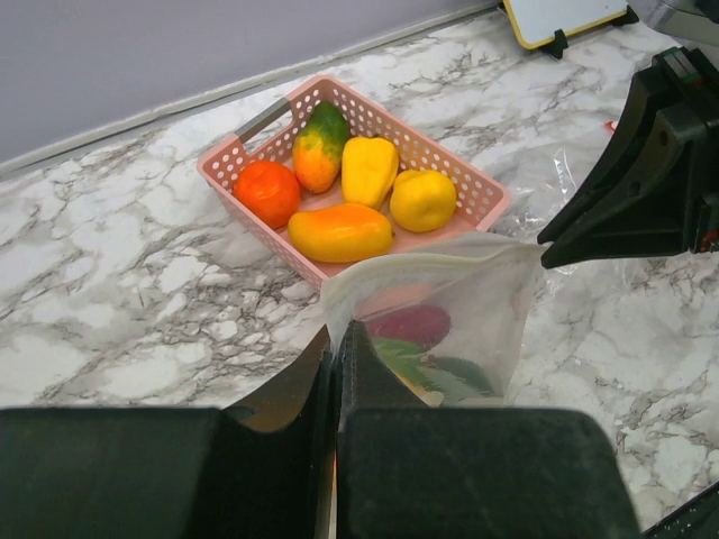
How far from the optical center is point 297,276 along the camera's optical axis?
1.700ft

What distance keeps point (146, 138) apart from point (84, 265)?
0.686 feet

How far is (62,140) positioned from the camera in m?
0.62

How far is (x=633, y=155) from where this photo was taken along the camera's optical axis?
0.24 meters

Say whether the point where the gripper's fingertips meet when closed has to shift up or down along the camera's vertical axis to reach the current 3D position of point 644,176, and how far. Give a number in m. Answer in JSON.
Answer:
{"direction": "up", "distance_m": 0.069}

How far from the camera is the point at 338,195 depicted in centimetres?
56.8

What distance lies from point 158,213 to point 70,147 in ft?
0.64

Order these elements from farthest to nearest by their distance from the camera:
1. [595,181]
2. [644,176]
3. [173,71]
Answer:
[173,71] → [595,181] → [644,176]

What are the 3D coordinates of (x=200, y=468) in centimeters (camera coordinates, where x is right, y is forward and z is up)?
(-1.1, 3.1, -1.4)

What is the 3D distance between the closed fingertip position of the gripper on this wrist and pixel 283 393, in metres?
0.07

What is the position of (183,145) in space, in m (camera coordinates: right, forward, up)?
(-0.254, 0.617, 0.183)

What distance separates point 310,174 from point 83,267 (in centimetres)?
29.6

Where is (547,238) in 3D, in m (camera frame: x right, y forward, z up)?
(0.122, 0.290, 0.024)

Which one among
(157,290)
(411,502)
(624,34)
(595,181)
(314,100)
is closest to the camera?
(411,502)

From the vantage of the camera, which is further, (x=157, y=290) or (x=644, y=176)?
(x=157, y=290)

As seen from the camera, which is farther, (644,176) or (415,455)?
(644,176)

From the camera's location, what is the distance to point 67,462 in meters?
0.03

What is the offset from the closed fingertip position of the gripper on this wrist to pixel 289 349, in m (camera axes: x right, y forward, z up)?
(-0.073, 0.328, -0.062)

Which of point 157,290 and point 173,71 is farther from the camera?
point 173,71

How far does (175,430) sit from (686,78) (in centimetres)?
26.1

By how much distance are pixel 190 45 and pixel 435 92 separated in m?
0.36

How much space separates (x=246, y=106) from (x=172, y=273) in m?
0.29

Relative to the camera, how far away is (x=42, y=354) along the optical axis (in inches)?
18.81

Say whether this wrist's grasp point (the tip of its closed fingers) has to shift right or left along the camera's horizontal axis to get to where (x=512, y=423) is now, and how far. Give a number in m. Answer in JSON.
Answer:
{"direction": "right", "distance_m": 0.018}

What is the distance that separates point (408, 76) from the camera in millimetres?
677

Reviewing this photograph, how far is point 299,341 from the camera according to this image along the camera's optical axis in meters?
0.48

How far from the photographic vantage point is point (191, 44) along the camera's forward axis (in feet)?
2.00
